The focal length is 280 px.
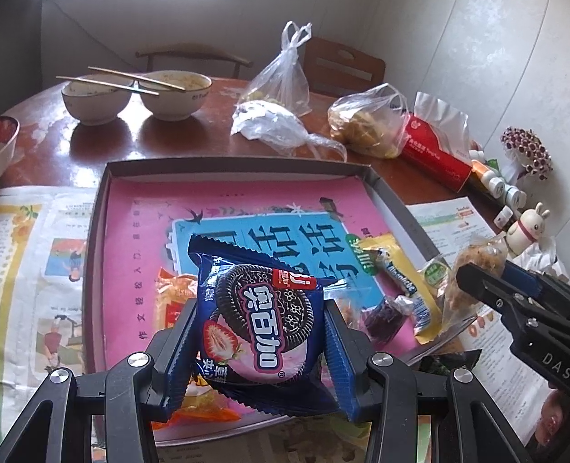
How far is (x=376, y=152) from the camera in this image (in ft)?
1.509

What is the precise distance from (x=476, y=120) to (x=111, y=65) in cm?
144.3

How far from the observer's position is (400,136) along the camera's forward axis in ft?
1.492

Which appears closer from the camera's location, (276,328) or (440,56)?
(276,328)

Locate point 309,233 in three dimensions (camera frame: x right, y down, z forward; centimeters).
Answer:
(2.3, 0.2, 26.4)

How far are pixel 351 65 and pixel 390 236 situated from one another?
3.672 ft

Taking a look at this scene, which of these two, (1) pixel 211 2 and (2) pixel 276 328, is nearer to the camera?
(2) pixel 276 328

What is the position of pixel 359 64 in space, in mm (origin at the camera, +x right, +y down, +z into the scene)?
(351, -751, 1076)

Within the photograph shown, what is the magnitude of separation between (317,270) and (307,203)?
0.085 m

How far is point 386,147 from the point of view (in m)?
0.455

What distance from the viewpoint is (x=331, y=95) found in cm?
112.2

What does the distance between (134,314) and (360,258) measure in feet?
0.657

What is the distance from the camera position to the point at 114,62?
0.856 metres

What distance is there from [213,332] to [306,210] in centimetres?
20.6

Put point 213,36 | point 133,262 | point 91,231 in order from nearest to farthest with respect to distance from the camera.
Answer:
point 91,231, point 133,262, point 213,36

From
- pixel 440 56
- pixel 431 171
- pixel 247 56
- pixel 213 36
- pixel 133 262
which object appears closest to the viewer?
pixel 133 262

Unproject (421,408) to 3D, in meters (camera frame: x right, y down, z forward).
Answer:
(0.042, 0.052, 0.064)

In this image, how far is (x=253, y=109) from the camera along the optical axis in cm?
35.9

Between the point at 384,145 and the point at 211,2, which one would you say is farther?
the point at 211,2

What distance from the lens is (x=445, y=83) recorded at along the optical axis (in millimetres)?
850

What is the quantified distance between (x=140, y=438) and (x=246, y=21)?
1329 millimetres

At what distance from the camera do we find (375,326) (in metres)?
0.190

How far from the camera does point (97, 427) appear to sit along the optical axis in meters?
0.079
